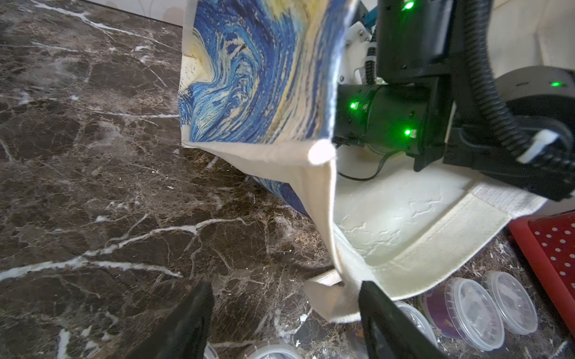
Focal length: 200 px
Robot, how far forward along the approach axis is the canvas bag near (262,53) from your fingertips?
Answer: Roughly 6.7 centimetres.
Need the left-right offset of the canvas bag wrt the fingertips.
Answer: My estimate is 1.3 centimetres to the left.
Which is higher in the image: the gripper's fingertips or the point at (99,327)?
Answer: The gripper's fingertips are higher in the image.
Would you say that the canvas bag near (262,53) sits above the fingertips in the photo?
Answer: Yes.
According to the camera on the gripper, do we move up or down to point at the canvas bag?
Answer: The gripper should go up.
